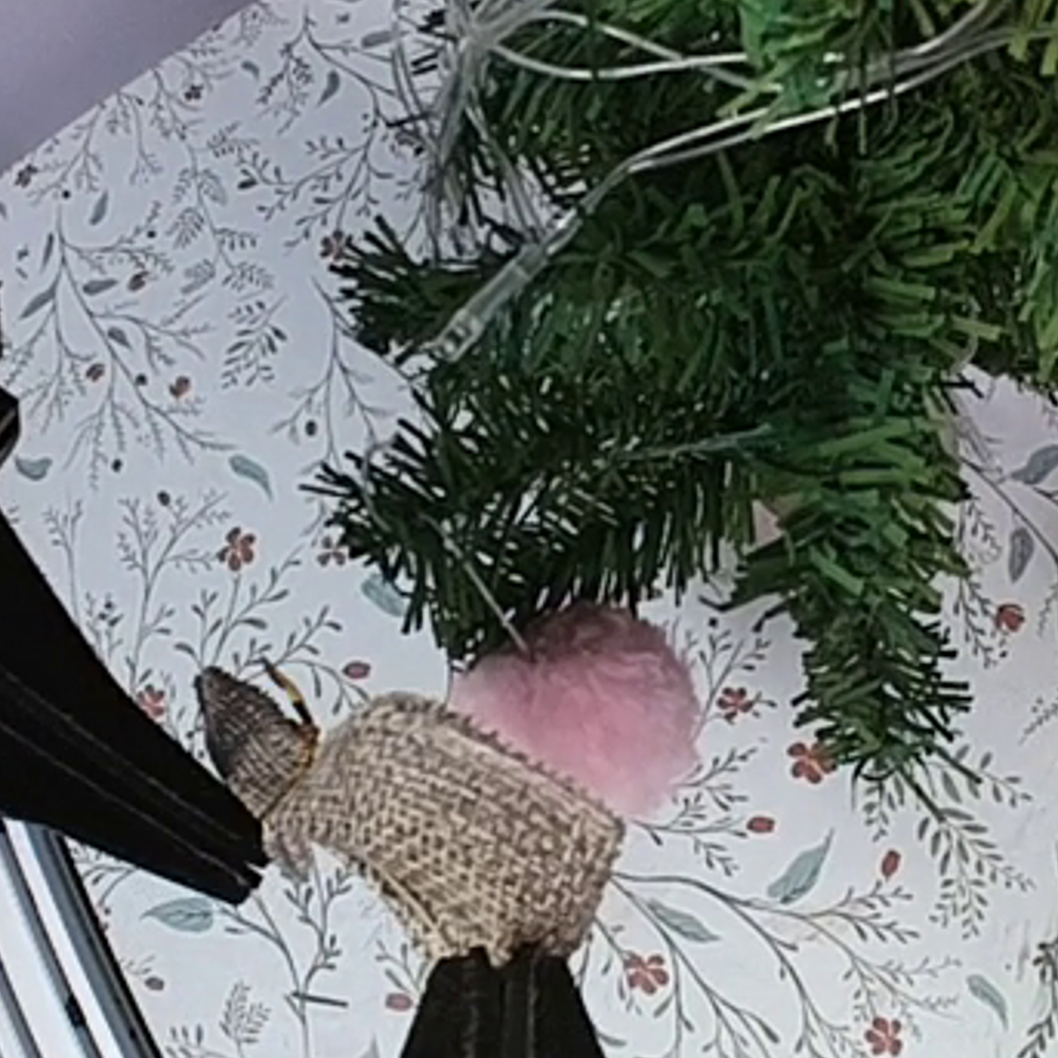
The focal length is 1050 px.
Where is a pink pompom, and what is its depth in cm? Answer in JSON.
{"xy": [578, 698], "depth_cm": 22.2}
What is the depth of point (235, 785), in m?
0.137
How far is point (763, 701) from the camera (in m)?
0.372
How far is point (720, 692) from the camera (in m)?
0.377
